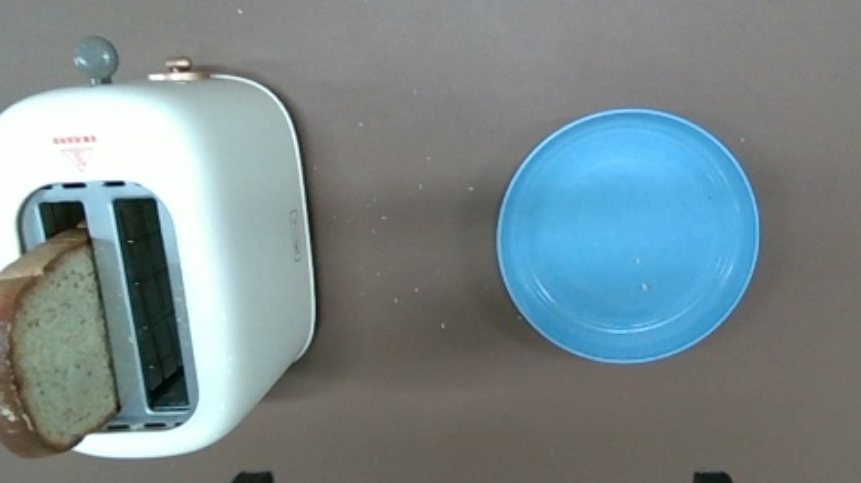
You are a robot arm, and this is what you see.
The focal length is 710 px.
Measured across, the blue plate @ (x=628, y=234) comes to 200 millimetres.
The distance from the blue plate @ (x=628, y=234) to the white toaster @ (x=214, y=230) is 297 millimetres.
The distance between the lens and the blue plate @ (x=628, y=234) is 551 millimetres.
